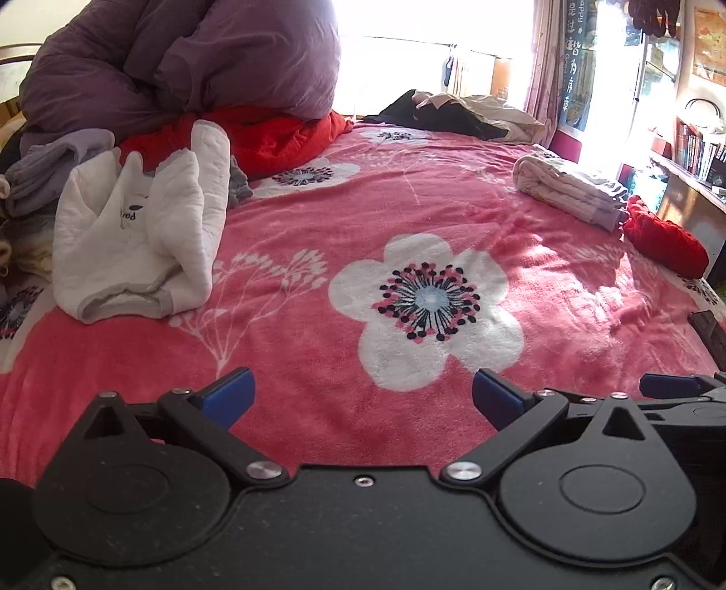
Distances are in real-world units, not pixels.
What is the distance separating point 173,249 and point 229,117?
0.404 meters

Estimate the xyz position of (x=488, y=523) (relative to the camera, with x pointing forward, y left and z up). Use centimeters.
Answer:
(4.5, -2.1, -4.0)

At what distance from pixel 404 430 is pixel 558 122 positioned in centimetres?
247.0

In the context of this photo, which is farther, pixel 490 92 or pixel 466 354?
pixel 490 92

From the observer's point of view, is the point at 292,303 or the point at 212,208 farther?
the point at 212,208

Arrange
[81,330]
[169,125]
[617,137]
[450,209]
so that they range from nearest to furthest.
1. [81,330]
2. [450,209]
3. [169,125]
4. [617,137]

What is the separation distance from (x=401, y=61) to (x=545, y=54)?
170.5 centimetres

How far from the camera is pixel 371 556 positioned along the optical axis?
0.131 ft

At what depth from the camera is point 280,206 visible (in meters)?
0.507

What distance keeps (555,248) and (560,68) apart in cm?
216.9

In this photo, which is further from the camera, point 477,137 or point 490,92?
point 490,92

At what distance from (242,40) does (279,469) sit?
68.0 cm

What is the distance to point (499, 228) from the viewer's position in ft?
1.591

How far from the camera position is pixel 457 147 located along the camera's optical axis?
2.771 feet

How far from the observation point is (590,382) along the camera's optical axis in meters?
0.276

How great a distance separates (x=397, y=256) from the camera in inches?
16.25

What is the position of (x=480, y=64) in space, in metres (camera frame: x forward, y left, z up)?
(2.855, -1.240, 2.437)

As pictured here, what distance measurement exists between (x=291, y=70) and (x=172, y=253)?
445 millimetres

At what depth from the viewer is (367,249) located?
0.421 m

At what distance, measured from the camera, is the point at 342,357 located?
294mm

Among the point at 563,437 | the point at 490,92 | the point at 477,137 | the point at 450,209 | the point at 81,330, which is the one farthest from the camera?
the point at 490,92

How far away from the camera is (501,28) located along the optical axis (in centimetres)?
252.5

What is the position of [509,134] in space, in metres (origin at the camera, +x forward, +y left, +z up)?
(0.998, -0.503, 0.547)
